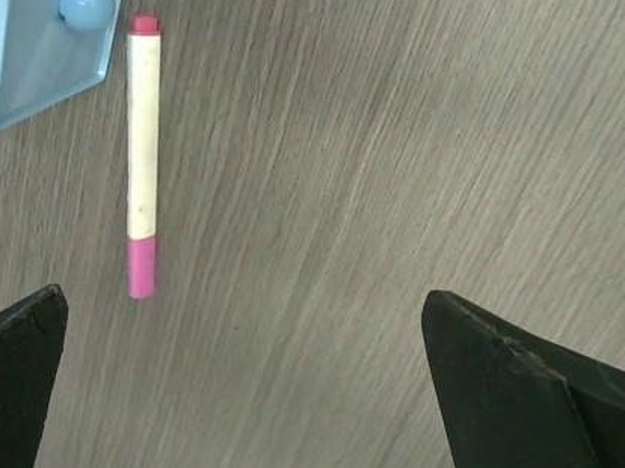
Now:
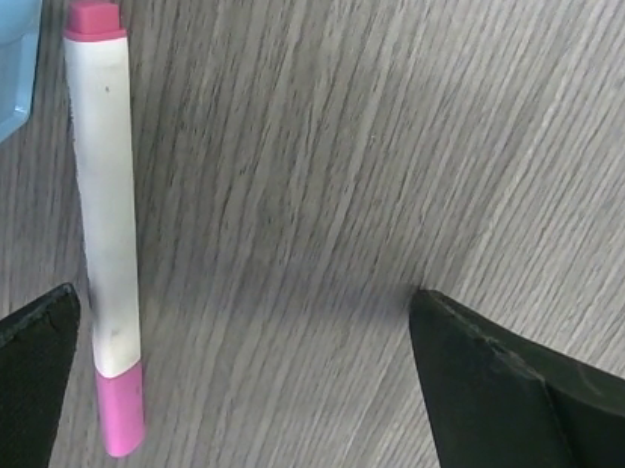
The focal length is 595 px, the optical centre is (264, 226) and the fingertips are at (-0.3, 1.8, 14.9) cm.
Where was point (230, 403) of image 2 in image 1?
[209, 272]
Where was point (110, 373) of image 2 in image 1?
[135, 236]
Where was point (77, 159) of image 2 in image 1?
[128, 102]
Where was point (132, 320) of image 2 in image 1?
[152, 203]
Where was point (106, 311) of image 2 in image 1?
[136, 190]
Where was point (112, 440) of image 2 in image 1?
[133, 285]
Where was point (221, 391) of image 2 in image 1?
[203, 262]
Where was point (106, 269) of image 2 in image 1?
[139, 161]
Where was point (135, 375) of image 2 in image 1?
[151, 244]
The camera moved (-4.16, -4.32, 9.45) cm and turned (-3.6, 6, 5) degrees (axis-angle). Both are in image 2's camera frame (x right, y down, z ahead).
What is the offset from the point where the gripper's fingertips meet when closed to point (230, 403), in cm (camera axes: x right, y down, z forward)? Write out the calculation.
In image 1: (209, 272)
Lens distortion: small
Without the rotation = (209, 272) rotated by (3.6, -6, -5) degrees = (148, 242)
Disparity in y = 242 − 403 = -161 px
Pixels from centre = 242 − 226 = 16 px
Depth = (focal length × move down − pixels from centre × move ahead) / disparity = (595 × (-4.32) − 16 × 9.45) / (-161) = (-2570.4 − 151.2) / (-161) = -2721.6 / (-161) = 16.9 cm
Right of the camera = (x − centre x) × depth / focal length = (230 − 264) × 16.9 / 595 = -1.0 cm
Down from the camera = (y − centre y) × depth / focal length = (403 − 226) × 16.9 / 595 = 5.0 cm
Offset = (right, down, depth) − fingertips = (-1.0, 5.0, 16.9) − (-0.3, 1.8, 14.9) = (-0.7, 3.2, 2.0) cm
Would the fingertips close on that exact spot? no
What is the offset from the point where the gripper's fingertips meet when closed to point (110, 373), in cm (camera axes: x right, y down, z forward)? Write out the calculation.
In image 1: (135, 236)
Lens distortion: small
Without the rotation = (135, 236) rotated by (3.6, -6, -5) degrees = (68, 213)
Disparity in y = 213 − 373 = -160 px
Pixels from centre = 213 − 226 = -13 px
Depth = (focal length × move down − pixels from centre × move ahead) / disparity = (595 × (-4.32) − (-13) × 9.45) / (-160) = (-2570.4 − (-122.85)) / (-160) = -2447.55 / (-160) = 15.3 cm
Right of the camera = (x − centre x) × depth / focal length = (110 − 264) × 15.3 / 595 = -4.0 cm
Down from the camera = (y − centre y) × depth / focal length = (373 − 226) × 15.3 / 595 = 3.8 cm
Offset = (right, down, depth) − fingertips = (-4.0, 3.8, 15.3) − (-0.3, 1.8, 14.9) = (-3.7, 2.0, 0.4) cm
Would the fingertips close on that exact spot? maybe
